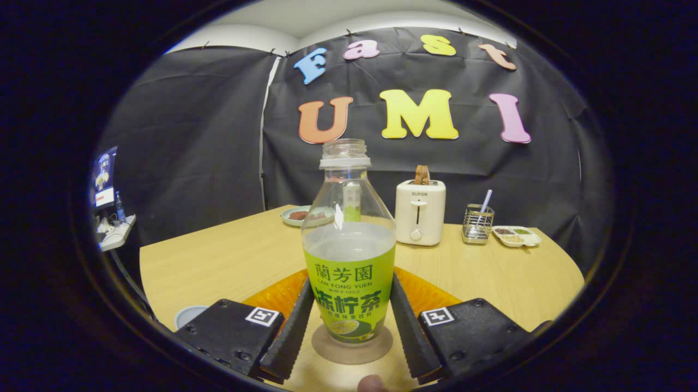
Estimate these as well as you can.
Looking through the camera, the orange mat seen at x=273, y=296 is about 9 centimetres away.
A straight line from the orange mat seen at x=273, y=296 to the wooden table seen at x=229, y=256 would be 36 centimetres long.
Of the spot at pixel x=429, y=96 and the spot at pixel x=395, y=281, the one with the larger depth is the spot at pixel x=429, y=96.
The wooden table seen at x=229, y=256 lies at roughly 33 centimetres from the camera.
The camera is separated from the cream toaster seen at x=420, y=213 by 40 centimetres.
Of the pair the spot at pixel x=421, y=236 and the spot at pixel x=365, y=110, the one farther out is the spot at pixel x=365, y=110.
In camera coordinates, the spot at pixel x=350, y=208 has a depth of 10 centimetres.
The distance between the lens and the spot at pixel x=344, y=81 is 72 centimetres.
